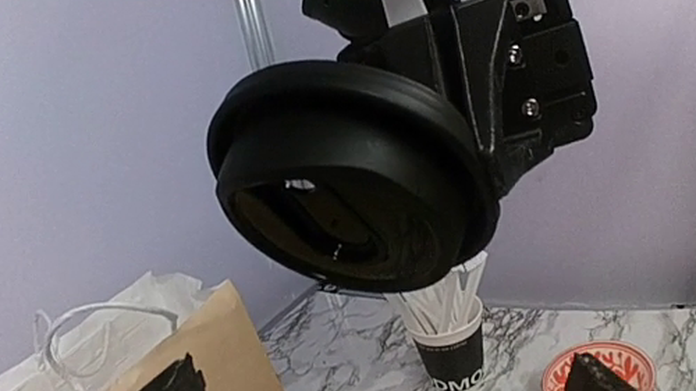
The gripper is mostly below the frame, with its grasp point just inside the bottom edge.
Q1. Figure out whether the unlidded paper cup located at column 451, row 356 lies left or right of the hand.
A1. Right, I think.

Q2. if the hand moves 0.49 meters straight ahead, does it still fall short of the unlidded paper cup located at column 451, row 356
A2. nope

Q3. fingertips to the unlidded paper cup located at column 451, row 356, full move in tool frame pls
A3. You'd move 0.077 meters right, 0.316 meters down and 0.269 meters forward.

